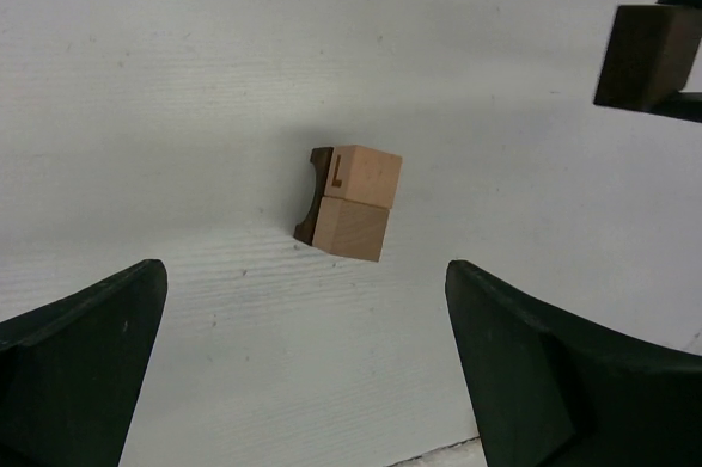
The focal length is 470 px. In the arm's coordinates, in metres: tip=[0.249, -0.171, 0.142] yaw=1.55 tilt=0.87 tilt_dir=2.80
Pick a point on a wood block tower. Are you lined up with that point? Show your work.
Wood block tower: at (349, 202)
Going straight down, the gripper lands at: (226, 248)
Error right in the image ≈ 0.055 m
Error up in the image ≈ 0.028 m
Image right, in the arm's axes = (cos(yaw), sin(yaw)) = (cos(1.55), sin(1.55)) = (0.021, 1.000)
Image up, in the arm's axes = (-sin(yaw), cos(yaw)) = (-1.000, 0.021)
Move = error right * image right + error up * image up = 0.055 * (0.021, 1.000) + 0.028 * (-1.000, 0.021) = (-0.027, 0.056) m
Target = tip + move = (0.249, -0.171) + (-0.027, 0.056) = (0.222, -0.115) m
Distance to move = sqrt((-0.027)^2 + 0.056^2) = 0.062 m
Lined up (within 0.02 m)? 0.062 >= 0.02, so no
